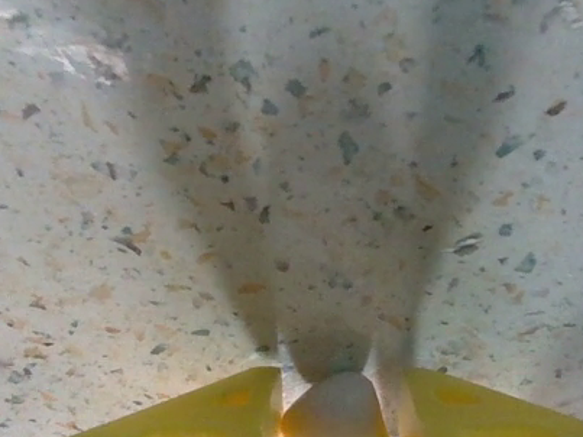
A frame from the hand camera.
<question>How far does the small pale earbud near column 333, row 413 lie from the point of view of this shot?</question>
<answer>About 8.4 centimeters.</answer>
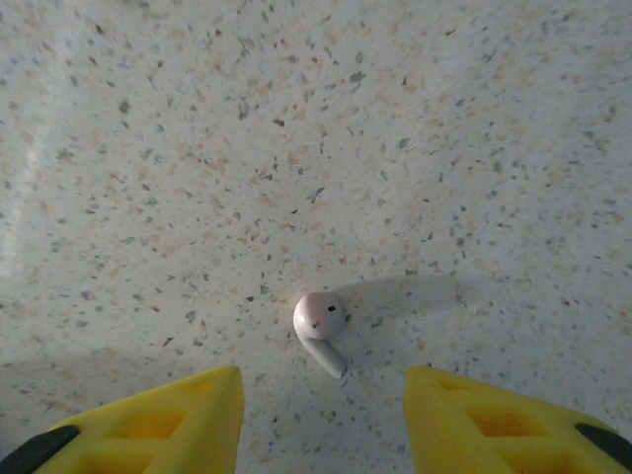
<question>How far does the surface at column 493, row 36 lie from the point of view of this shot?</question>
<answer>About 12.9 centimeters.</answer>
